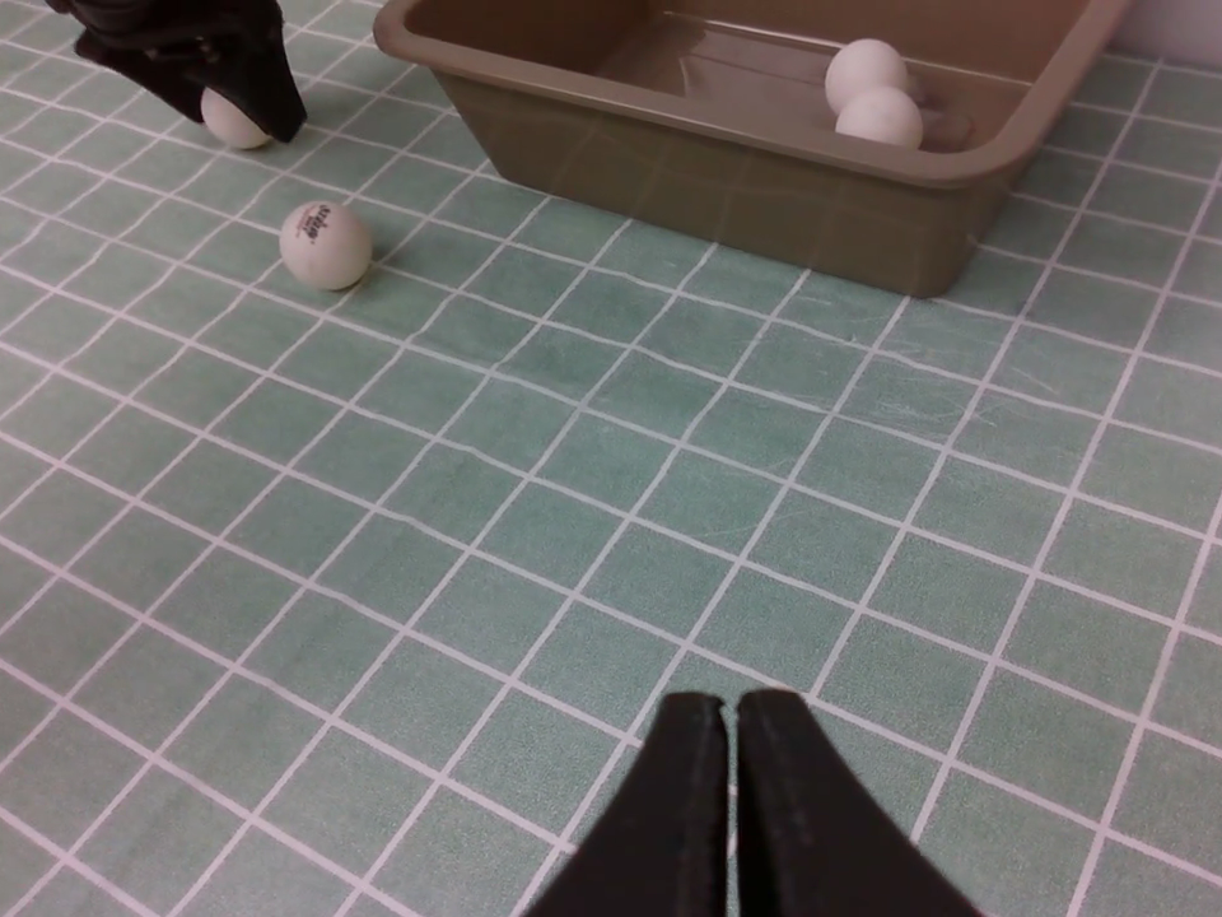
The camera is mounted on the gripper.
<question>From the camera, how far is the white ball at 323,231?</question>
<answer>About 0.541 metres</answer>
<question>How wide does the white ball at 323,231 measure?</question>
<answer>About 0.042 metres</answer>
